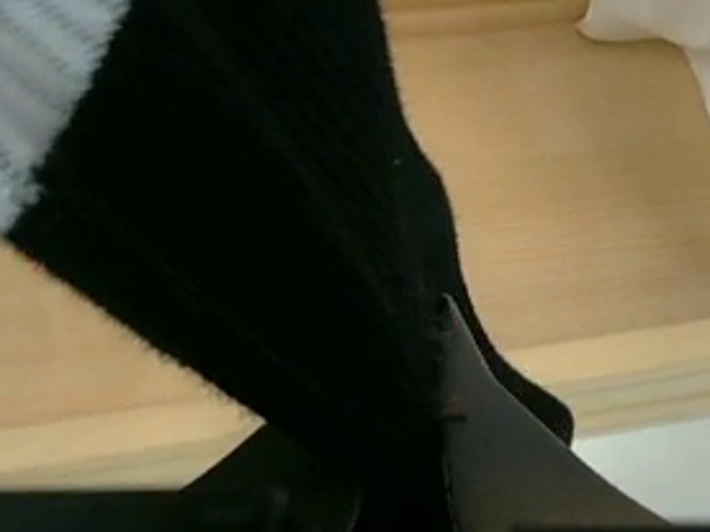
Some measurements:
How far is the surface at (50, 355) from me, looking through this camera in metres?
0.420

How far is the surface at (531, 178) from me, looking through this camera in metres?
0.457

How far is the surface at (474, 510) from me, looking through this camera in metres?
0.076

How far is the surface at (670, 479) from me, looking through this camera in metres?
0.380

